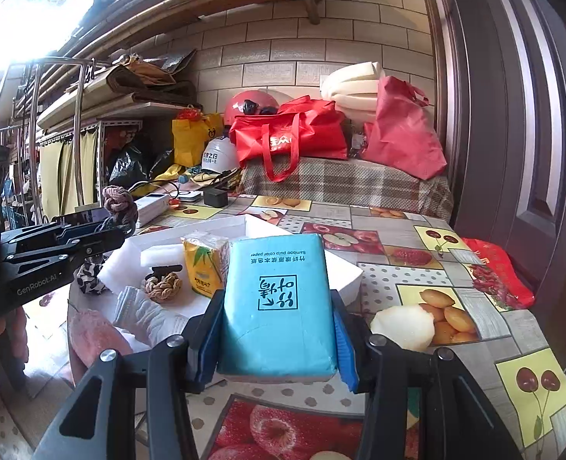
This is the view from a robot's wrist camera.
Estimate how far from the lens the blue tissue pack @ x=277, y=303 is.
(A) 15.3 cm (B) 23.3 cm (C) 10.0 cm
C
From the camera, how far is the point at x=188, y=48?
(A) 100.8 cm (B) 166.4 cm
A
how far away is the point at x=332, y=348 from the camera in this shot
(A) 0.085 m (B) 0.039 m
A
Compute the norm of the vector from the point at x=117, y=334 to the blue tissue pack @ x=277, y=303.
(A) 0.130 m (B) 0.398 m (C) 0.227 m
A
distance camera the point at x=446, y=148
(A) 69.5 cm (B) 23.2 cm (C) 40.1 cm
A
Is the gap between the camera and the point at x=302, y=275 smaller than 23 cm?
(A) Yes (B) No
A
